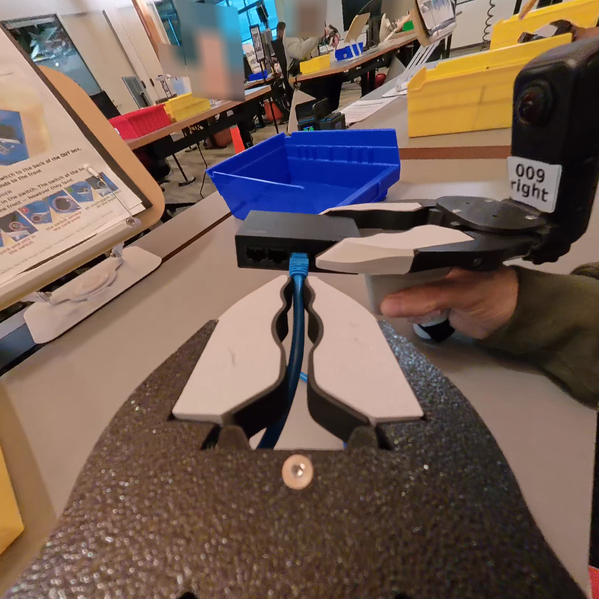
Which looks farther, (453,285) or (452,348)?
(452,348)

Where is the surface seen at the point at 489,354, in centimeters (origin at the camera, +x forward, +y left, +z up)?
(22.3, -16.9, -4.9)

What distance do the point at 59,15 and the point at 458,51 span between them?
7.258m

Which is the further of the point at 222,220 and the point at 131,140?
the point at 131,140

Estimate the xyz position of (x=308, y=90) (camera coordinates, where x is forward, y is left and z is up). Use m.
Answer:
(3.009, -0.106, 2.505)

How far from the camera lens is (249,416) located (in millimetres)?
66

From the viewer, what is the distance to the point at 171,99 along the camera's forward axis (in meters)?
1.518

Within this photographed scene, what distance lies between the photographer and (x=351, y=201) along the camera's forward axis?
0.372 metres

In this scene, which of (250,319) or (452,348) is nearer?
(250,319)

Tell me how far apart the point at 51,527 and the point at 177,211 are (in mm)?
2961

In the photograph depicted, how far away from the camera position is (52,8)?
452.5 cm

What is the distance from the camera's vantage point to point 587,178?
0.479ft

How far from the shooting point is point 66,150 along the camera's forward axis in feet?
1.145

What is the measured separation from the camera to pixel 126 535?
0.041 meters

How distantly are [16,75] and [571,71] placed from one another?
567mm

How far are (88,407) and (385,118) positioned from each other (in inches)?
38.70

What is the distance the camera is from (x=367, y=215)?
0.202 meters

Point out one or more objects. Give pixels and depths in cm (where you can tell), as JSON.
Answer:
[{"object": "blue ethernet cord", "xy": [296, 340]}, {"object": "black switch", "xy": [291, 231], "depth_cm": 16.3}, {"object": "stand", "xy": [94, 282], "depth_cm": 46.4}, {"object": "empty blue bin", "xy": [308, 172], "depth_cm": 57.3}]
